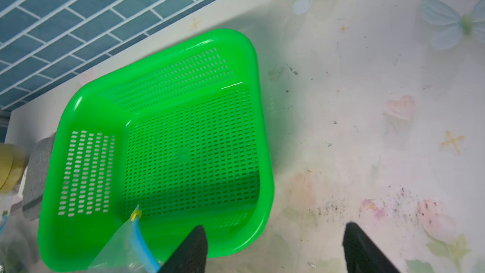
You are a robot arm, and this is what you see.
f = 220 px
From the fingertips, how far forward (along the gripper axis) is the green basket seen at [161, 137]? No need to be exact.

285 mm

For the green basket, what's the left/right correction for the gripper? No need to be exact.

211 mm left

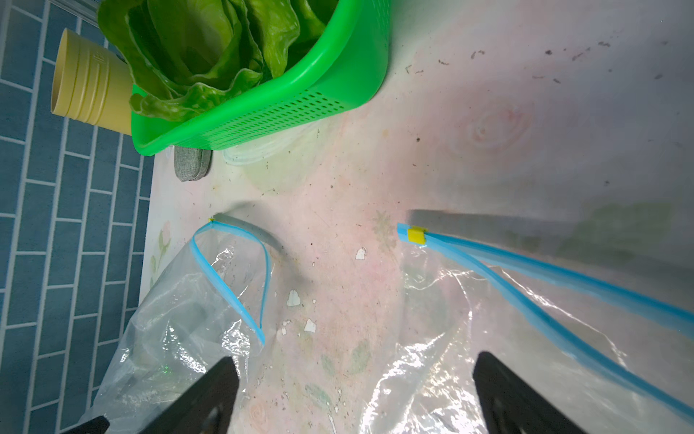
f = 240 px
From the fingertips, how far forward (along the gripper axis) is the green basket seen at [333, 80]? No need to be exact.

142 mm

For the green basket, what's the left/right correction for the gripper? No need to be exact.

14 mm left

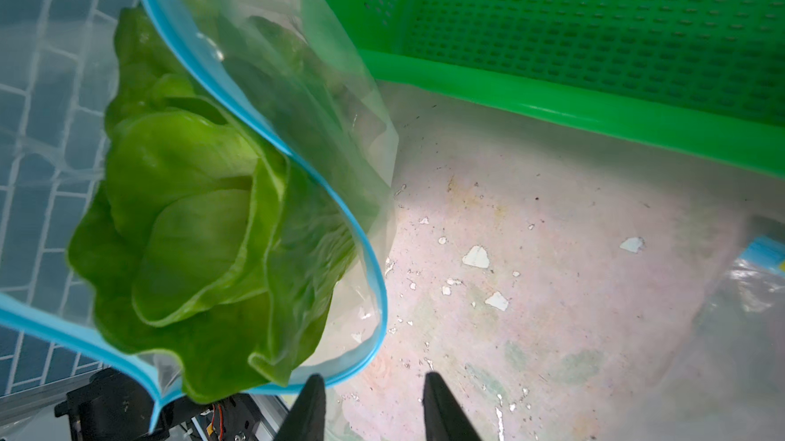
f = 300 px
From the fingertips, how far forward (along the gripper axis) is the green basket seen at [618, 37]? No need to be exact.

174 mm

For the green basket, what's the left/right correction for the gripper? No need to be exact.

172 mm right

